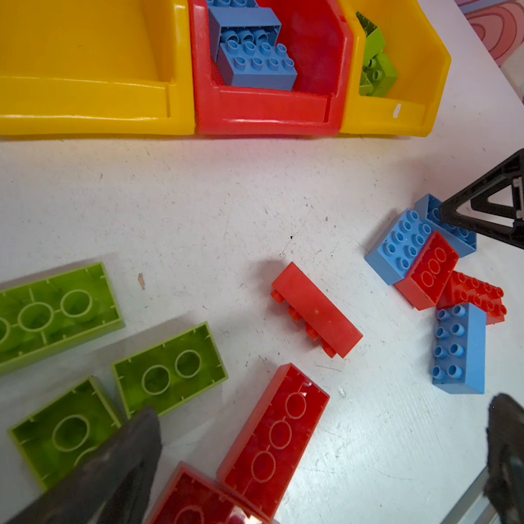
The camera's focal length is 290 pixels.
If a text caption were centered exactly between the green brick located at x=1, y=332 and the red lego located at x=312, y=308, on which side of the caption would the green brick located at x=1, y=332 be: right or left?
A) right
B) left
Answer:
B) left
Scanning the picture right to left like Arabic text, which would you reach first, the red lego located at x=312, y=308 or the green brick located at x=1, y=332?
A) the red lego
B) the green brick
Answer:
A) the red lego
